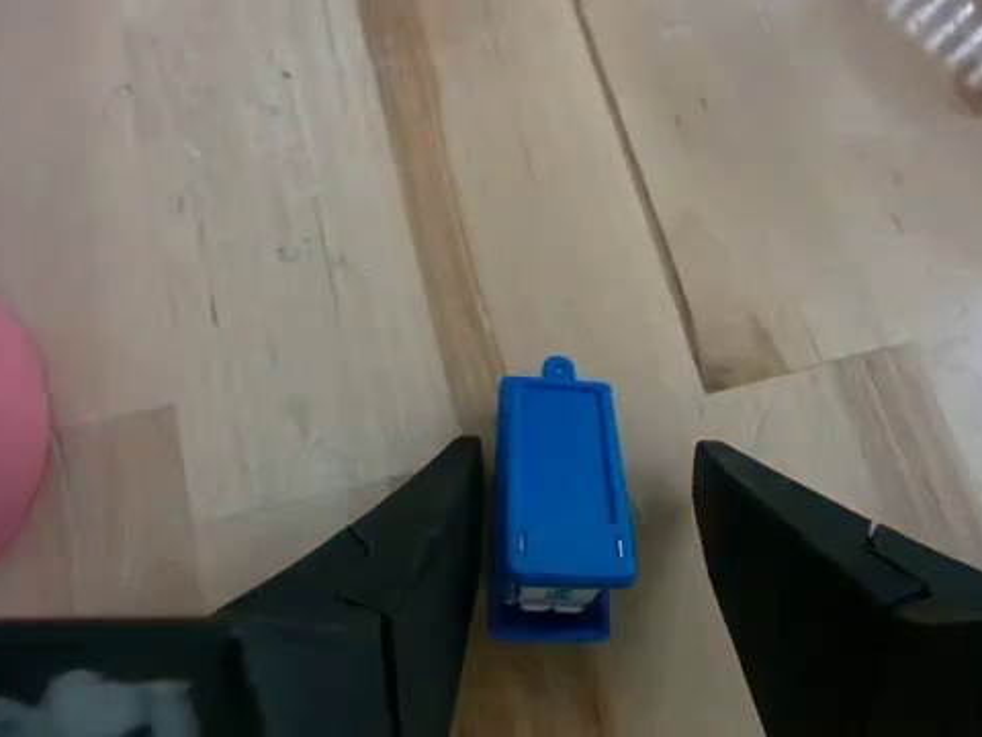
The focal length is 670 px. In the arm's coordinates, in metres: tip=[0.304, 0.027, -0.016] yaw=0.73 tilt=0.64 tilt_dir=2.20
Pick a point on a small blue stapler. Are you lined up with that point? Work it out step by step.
Small blue stapler: pixel (555, 502)
Going straight down, the gripper lands at: (606, 481)
Offset right in the picture ~ -0.010 m
Offset up in the picture ~ -0.006 m
Picture right, in the arm's axes = (cos(yaw), sin(yaw)) = (cos(0.73), sin(0.73)) = (0.745, 0.667)
Picture up, in the arm's axes = (-sin(yaw), cos(yaw)) = (-0.667, 0.745)
Move = offset right * picture right + offset up * picture up = -0.010 * (0.745, 0.667) + (-0.006) * (-0.667, 0.745) = (-0.003, -0.011) m
New position = tip + move = (0.304, 0.027) + (-0.003, -0.011) = (0.301, 0.016) m
Distance to move = sqrt((-0.003)**2 + (-0.011)**2) = 0.011 m
Lined up (within 0.02 m)? 0.011 < 0.02, so yes
